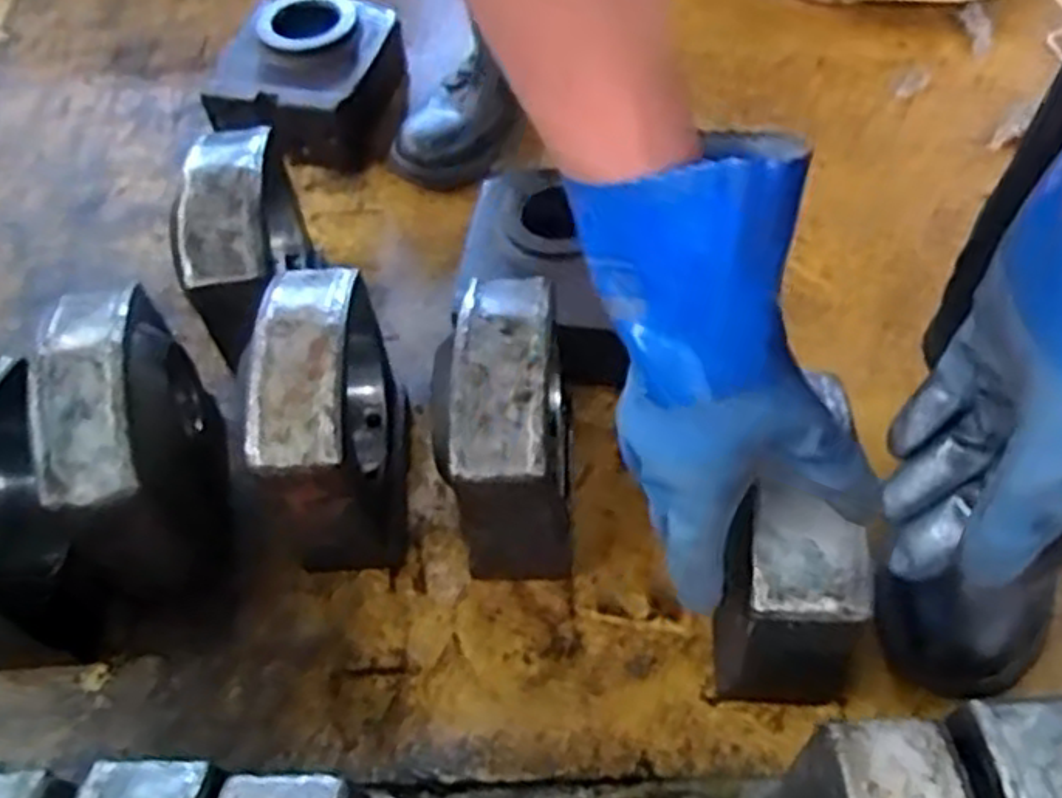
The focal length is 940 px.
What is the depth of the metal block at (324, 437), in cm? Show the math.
Edge pixels: (324, 266), (334, 570)
Real span ~ 21.5 cm
Span in pixels = sqrt((334 - 324)**2 + (570 - 266)**2) = 304 px
Depth = focal length * real span / span in pixels = 940 * 21.5 / 304 = 66.5 cm
